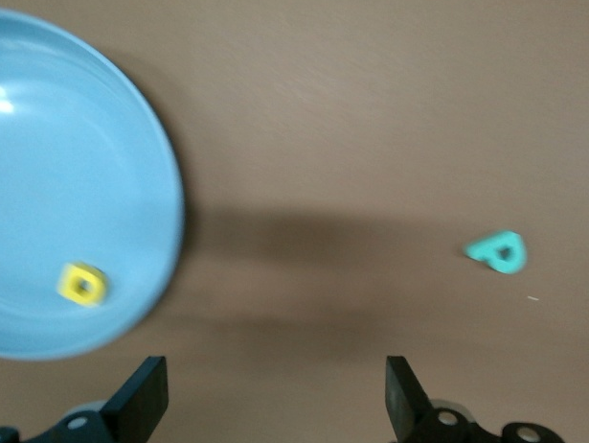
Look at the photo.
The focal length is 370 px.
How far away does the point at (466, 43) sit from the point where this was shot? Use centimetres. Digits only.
21.6
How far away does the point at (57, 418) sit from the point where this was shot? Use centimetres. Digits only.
26.3
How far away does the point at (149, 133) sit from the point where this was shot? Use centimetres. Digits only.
21.7
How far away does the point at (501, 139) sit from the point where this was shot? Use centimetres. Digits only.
22.5
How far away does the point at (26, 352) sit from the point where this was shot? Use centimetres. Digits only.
23.1
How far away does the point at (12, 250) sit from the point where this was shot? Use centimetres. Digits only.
23.8
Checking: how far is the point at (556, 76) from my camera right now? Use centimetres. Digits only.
21.8
